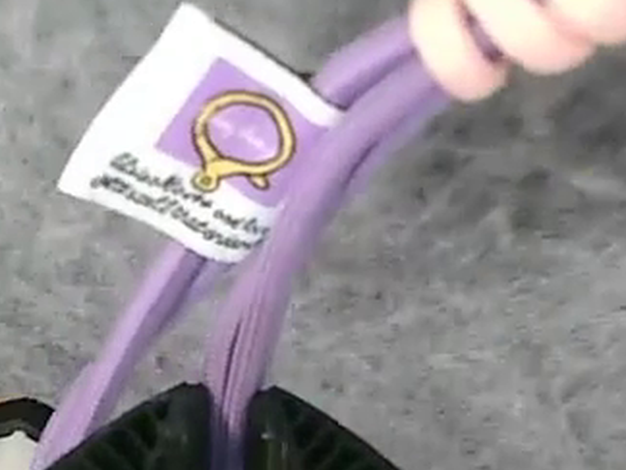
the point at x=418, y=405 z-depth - 19 centimetres
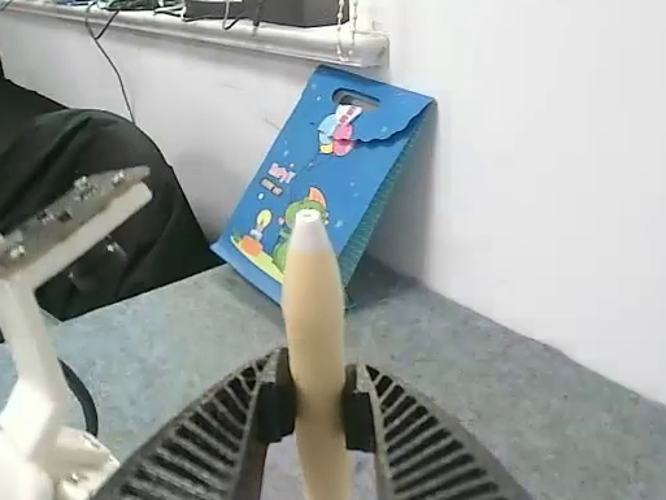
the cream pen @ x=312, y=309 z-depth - 12 centimetres
